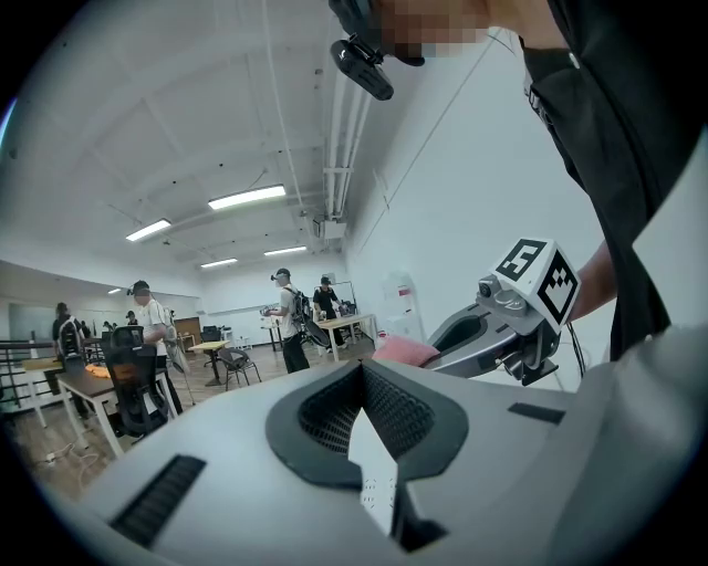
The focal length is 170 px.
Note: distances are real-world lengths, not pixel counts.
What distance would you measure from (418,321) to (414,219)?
105.1 cm

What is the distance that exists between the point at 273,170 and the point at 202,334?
3968 mm

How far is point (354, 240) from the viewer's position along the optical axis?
3767mm

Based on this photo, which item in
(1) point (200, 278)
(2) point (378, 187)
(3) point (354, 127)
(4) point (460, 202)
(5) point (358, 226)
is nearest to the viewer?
(4) point (460, 202)

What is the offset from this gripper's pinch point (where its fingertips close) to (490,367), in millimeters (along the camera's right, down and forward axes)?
(123, 32, 15)

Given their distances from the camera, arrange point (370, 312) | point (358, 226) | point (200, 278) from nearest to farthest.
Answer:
point (358, 226)
point (370, 312)
point (200, 278)

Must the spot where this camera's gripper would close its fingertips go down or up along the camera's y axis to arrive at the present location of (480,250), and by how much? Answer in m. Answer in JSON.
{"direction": "up", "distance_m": 0.231}

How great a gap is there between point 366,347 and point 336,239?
321.3 cm

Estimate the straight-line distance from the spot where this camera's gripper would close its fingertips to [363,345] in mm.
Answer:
4075

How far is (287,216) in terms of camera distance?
377.5 cm

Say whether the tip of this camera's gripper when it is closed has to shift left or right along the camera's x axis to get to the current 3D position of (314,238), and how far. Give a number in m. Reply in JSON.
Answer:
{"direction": "left", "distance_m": 1.220}

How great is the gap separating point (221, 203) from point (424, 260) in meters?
2.82

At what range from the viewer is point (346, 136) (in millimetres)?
1441

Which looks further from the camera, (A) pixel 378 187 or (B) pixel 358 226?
(B) pixel 358 226

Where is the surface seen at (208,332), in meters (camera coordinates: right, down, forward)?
(-3.514, 1.245, 3.137)

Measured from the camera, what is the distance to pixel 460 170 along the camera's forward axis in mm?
826

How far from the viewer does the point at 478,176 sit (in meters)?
0.72

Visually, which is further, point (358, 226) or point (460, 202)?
point (358, 226)

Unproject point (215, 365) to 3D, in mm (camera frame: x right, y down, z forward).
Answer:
(-2600, 1581, 2354)

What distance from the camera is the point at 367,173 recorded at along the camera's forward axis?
7.382ft

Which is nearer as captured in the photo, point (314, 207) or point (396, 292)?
point (396, 292)

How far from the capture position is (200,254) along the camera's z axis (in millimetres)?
4055

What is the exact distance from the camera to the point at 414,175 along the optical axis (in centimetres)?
128.6

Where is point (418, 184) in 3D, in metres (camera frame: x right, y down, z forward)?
(0.541, -0.829, 1.272)

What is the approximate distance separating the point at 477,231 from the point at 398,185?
1.05 meters

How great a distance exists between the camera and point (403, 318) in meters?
1.69

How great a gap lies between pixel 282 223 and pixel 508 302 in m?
4.66
